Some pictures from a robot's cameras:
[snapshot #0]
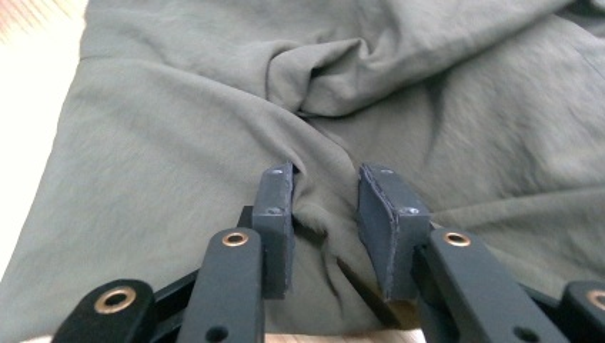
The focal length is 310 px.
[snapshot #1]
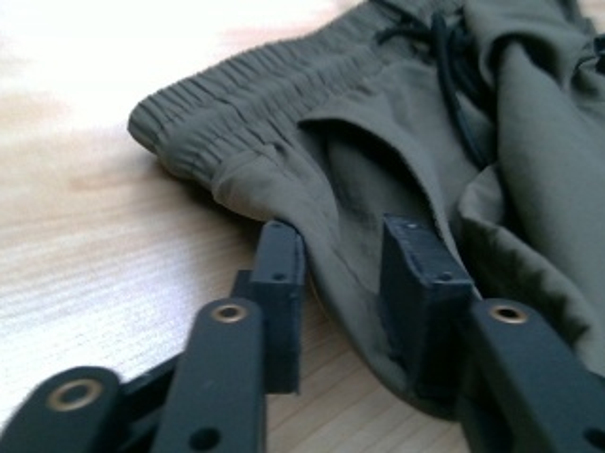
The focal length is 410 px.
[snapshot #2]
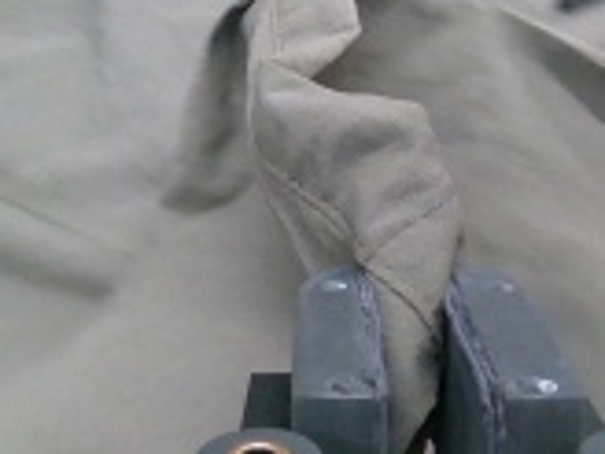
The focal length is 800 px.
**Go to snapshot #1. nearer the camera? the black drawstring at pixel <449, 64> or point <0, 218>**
Point <0, 218>

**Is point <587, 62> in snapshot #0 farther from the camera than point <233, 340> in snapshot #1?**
Yes

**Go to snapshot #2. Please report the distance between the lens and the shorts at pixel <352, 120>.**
13.3 cm

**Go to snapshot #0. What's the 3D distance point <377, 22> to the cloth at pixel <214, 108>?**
9.0 cm

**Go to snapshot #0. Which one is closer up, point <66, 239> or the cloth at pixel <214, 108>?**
Point <66, 239>

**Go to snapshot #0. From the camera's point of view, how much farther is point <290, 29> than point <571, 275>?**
8.0 cm

